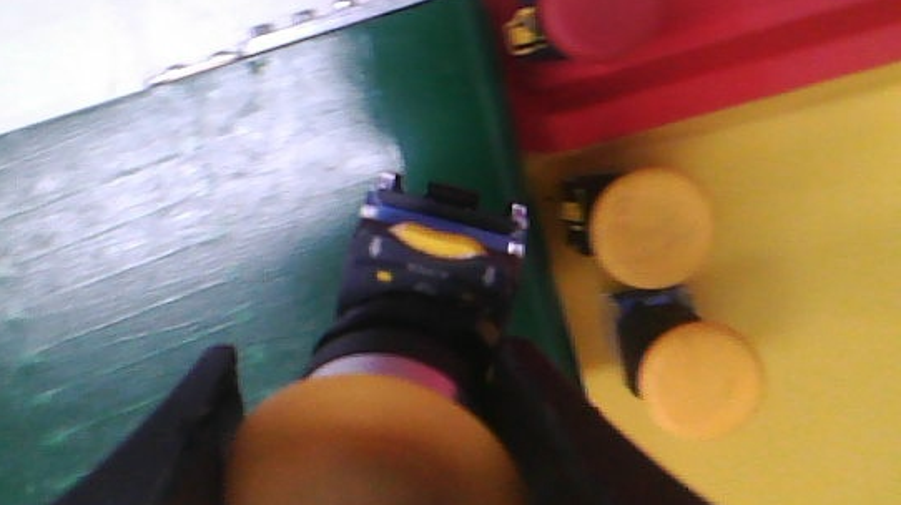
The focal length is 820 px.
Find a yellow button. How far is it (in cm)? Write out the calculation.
Location: (699, 372)
Opposite edges: (648, 406), (754, 353)
Span in pixels = sqrt((754 - 648)**2 + (406 - 353)**2) = 119 px
Actual span ~ 3.6 cm
Distance from the camera = focal length * actual span / span in pixels = 820 * 3.6 / 119 = 24.8 cm
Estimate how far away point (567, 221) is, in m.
0.30
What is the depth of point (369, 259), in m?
0.12
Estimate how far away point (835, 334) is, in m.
0.33
